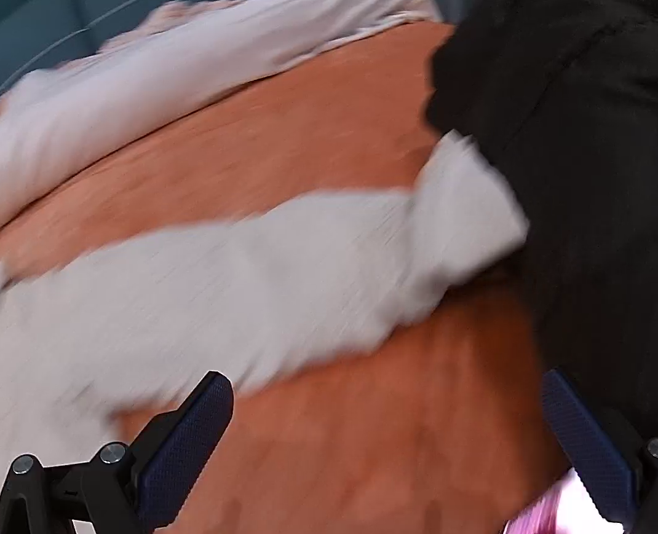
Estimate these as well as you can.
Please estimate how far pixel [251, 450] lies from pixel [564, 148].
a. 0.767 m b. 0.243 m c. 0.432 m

b

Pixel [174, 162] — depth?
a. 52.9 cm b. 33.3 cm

a

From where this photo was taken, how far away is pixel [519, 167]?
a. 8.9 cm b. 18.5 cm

b

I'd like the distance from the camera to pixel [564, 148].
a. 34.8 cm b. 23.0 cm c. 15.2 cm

c

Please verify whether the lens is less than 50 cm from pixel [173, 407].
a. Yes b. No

a

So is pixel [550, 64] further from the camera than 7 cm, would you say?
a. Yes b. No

a

